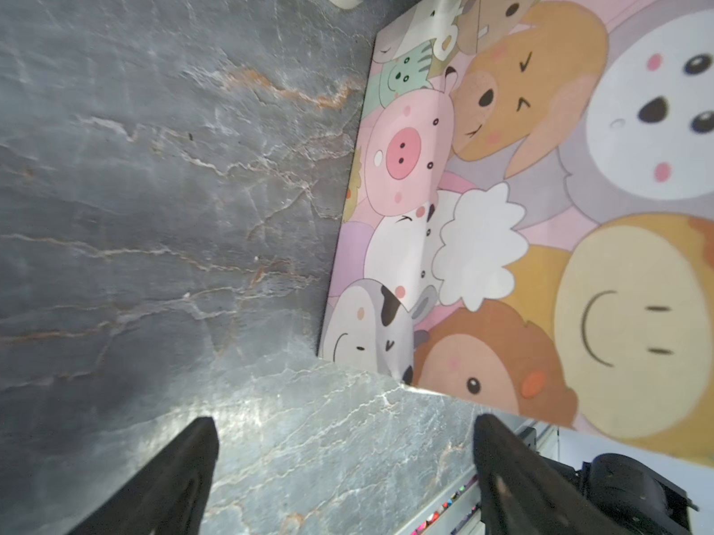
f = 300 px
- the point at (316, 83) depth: 0.169 m
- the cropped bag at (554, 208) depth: 0.105 m
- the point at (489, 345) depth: 0.110 m
